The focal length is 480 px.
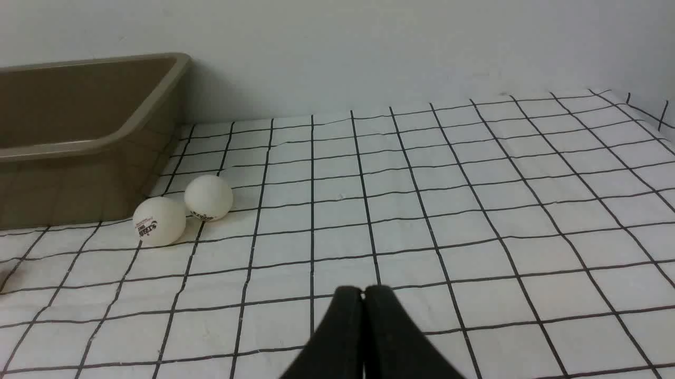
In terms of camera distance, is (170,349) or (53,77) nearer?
(170,349)

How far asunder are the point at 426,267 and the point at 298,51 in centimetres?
31.5

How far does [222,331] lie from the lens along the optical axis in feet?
1.031

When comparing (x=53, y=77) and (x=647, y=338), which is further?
(x=53, y=77)

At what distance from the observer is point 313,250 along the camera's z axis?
1.227 ft

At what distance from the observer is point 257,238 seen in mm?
394

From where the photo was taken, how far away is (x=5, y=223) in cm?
42.9

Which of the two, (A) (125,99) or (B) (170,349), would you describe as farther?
(A) (125,99)

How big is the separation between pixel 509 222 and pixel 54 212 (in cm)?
38.7

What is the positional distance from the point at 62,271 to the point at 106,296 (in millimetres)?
59

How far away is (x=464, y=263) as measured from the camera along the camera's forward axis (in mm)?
345

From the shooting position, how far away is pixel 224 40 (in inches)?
21.08

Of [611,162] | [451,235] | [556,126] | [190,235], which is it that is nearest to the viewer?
[451,235]

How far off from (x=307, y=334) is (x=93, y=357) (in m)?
0.136

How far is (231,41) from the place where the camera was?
536 millimetres

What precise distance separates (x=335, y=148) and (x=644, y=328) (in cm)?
32.2

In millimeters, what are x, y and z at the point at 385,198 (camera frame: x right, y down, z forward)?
(34, 0, 424)

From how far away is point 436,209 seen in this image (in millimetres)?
402

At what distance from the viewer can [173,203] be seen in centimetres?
39.2

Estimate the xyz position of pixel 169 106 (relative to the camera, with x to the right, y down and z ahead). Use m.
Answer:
(-0.182, -0.095, 0.492)

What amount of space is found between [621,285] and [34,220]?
47.4cm

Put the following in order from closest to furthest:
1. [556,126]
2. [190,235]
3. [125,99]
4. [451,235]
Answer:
[451,235]
[190,235]
[556,126]
[125,99]

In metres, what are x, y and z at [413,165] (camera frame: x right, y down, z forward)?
(0.065, -0.033, 0.467)
